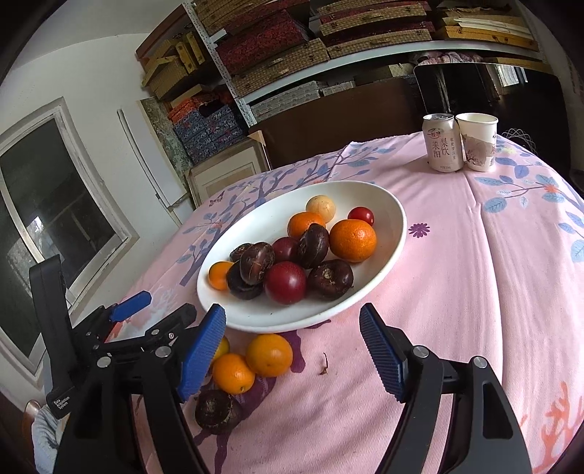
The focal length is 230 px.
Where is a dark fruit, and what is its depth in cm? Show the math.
Location: (284, 283)
Endpoints: (285, 261), (285, 304)
Span in the image = 304 - 261 = 43 px
Actual span ≈ 3.8 cm
Distance = focal length · actual span / span in the image = 230 · 3.8 / 43 = 20.3 cm
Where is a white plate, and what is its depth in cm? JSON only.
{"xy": [266, 222], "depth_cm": 35.1}
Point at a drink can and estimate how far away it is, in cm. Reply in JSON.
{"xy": [441, 130], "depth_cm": 24.5}
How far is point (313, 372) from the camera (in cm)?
15.7
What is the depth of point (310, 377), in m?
0.155
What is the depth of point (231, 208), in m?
0.527
